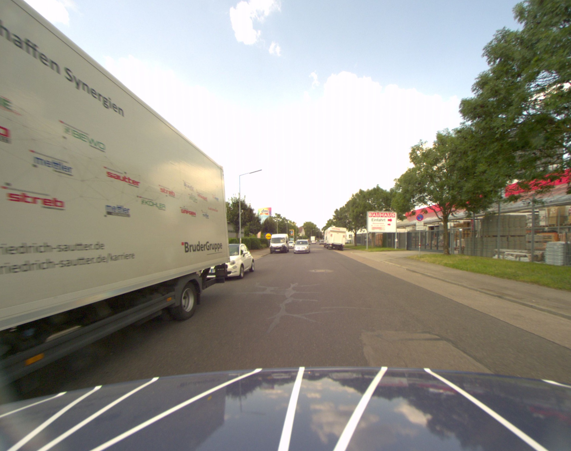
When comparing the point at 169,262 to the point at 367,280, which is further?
the point at 367,280

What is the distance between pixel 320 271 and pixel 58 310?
10.2 metres

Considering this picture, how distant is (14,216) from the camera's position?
2.16m

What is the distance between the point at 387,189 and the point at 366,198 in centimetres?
409

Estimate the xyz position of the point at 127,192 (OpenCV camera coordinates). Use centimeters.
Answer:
(-209, -42, 346)

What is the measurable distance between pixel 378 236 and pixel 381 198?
49.5 ft

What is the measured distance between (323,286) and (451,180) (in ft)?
46.8

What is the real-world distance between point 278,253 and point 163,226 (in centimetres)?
2531

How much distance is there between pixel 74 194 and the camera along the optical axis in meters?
2.70

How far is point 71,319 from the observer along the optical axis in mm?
2464

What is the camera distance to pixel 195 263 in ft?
17.0

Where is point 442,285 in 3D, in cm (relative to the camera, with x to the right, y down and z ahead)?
(615, 233, 891)

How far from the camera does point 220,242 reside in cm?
666

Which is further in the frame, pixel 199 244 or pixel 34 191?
pixel 199 244

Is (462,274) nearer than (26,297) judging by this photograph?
No

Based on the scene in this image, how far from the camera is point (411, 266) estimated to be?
14511mm

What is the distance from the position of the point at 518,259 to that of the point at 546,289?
9.28 meters

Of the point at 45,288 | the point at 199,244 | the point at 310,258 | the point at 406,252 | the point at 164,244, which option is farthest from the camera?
the point at 406,252

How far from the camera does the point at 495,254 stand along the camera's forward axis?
54.3 feet

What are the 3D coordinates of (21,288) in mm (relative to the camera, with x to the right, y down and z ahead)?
(-2148, 522, 2114)

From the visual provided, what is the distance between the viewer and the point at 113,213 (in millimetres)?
3184

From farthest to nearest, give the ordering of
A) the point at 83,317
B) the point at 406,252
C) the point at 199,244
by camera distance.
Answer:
the point at 406,252, the point at 199,244, the point at 83,317

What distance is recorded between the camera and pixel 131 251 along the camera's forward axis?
3388 millimetres
